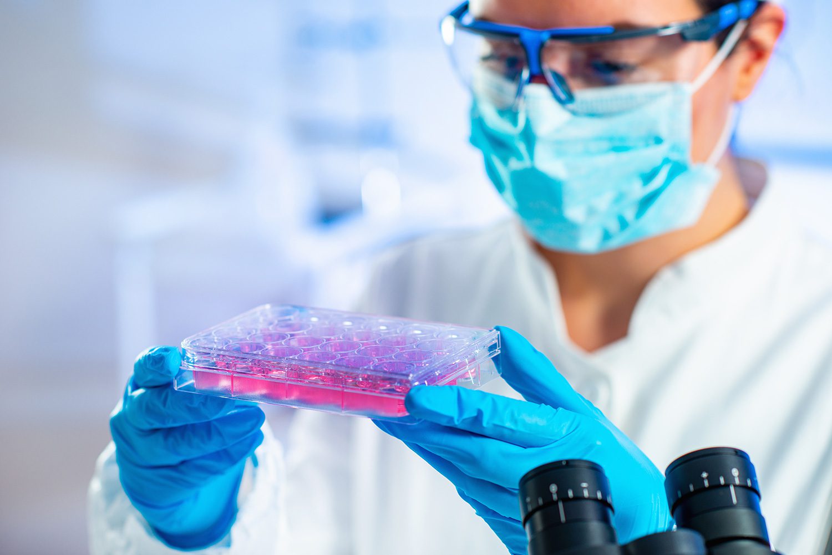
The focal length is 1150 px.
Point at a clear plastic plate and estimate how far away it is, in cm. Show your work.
Location: (334, 360)
Edge pixels: (182, 360), (492, 360)
Span in the image = 492 - 182 = 310 px
Real span ≈ 13.9 cm
Depth = focal length × real span / span in the image = 1150 × 13.9 / 310 = 51.6 cm
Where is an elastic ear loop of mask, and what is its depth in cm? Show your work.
Location: (707, 76)
Edge pixels: (714, 164), (737, 23)
Span in the image = √((737 - 714)² + (164 - 23)²) = 143 px
Real span ≈ 7.7 cm
Depth = focal length × real span / span in the image = 1150 × 7.7 / 143 = 61.9 cm
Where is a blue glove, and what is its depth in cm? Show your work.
Location: (181, 452)
Edge pixels: (153, 347), (208, 545)
Span in the image = √((208 - 153)² + (545 - 347)²) = 205 px
Real span ≈ 10.1 cm
Depth = focal length × real span / span in the image = 1150 × 10.1 / 205 = 56.7 cm
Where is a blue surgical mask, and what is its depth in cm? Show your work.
Location: (598, 161)
Edge pixels: (473, 144), (718, 171)
Span in the image = √((718 - 473)² + (171 - 144)²) = 246 px
Real span ≈ 13.5 cm
Depth = focal length × real span / span in the image = 1150 × 13.5 / 246 = 63.1 cm
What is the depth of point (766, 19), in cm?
62.1
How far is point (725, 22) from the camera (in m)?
0.60
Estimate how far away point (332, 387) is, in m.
0.50
